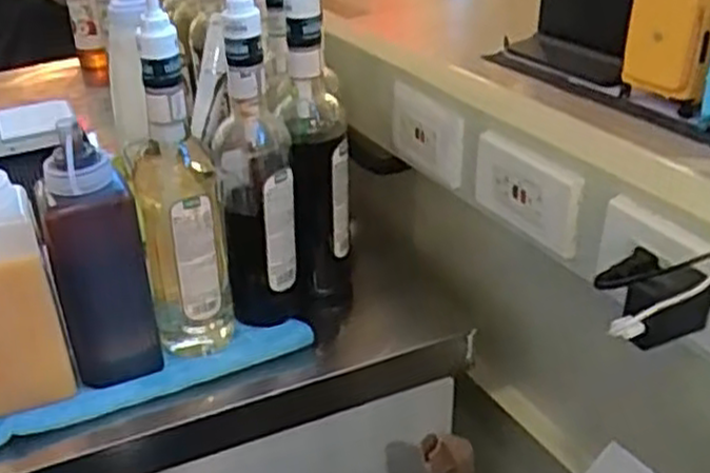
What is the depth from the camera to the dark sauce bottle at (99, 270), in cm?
71.1
